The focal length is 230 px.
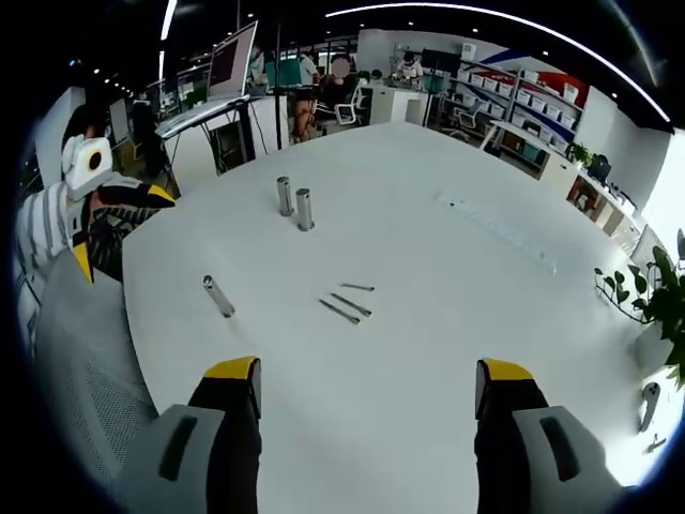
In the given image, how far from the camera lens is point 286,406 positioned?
0.176 metres

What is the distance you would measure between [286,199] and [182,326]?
246mm

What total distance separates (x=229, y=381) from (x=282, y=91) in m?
1.955

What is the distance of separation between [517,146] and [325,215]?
482.3 centimetres

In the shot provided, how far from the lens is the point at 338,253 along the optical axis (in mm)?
312

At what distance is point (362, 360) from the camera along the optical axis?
0.215 metres

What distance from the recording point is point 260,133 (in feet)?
5.236

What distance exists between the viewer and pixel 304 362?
0.684ft

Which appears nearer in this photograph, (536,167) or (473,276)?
(473,276)

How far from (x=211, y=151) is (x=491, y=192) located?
199.6 centimetres

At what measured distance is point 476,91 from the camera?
10.596 feet

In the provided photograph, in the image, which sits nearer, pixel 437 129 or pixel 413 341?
pixel 413 341

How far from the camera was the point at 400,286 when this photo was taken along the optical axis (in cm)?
28.0

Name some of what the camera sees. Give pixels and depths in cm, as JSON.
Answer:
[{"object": "cotter pins", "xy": [363, 310], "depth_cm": 25.4}]

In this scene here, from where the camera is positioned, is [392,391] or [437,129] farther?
[437,129]

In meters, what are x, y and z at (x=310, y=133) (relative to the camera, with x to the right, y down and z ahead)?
(-0.477, -1.355, 2.080)

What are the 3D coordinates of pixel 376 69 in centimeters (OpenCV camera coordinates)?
(46.4, -453.0, 387.8)

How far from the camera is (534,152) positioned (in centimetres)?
295.6
